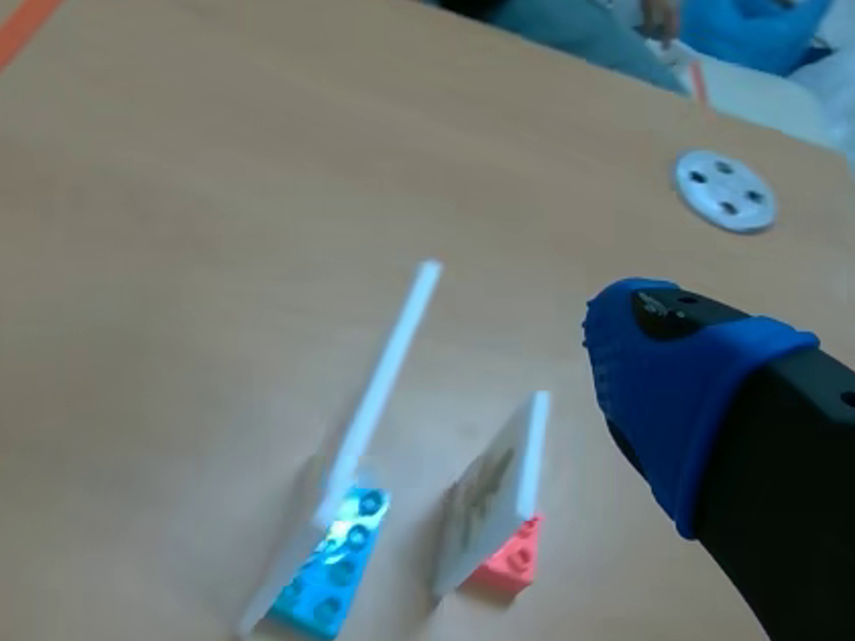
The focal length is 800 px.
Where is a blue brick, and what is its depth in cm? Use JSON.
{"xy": [336, 560], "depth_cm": 32.8}
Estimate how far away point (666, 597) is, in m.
0.36
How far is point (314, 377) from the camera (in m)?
0.39
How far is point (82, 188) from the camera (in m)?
0.42
